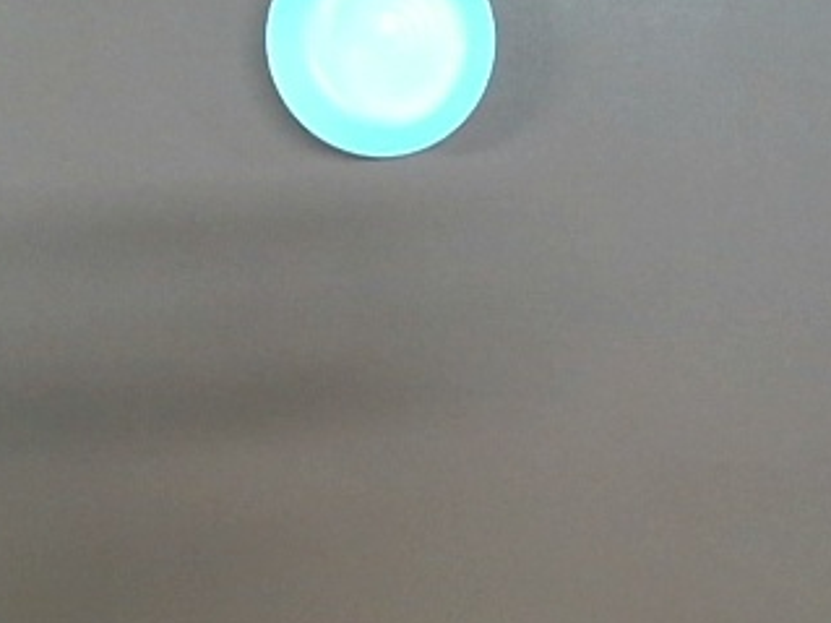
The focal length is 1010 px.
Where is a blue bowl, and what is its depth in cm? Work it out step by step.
Pixel: (381, 16)
Opposite edges: (267, 40), (493, 40)
Apparent size = 493 - 267 = 226 px
Actual size ≈ 12.4 cm
Distance = focal length * actual size / apparent size = 1010 * 12.4 / 226 = 55.4 cm
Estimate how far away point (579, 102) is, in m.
0.577
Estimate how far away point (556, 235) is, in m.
0.596
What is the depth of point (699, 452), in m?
0.627
